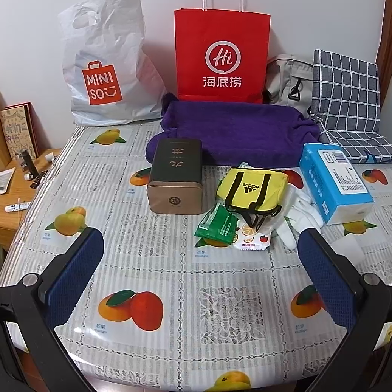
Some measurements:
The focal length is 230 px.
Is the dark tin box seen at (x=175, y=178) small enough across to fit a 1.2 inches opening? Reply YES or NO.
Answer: NO
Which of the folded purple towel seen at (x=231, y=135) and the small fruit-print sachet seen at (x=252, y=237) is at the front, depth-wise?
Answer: small fruit-print sachet
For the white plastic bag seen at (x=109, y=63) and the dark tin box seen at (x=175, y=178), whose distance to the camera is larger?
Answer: white plastic bag
